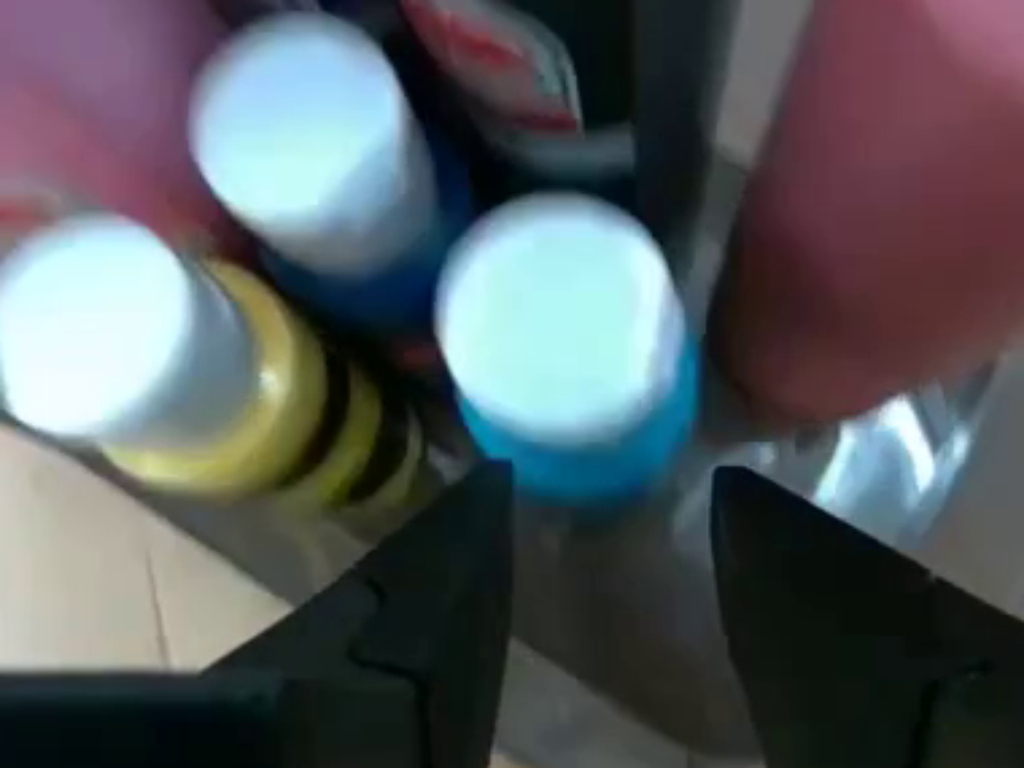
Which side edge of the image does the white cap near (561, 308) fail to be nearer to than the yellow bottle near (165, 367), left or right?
Left

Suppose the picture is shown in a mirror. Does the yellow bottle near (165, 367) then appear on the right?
Yes

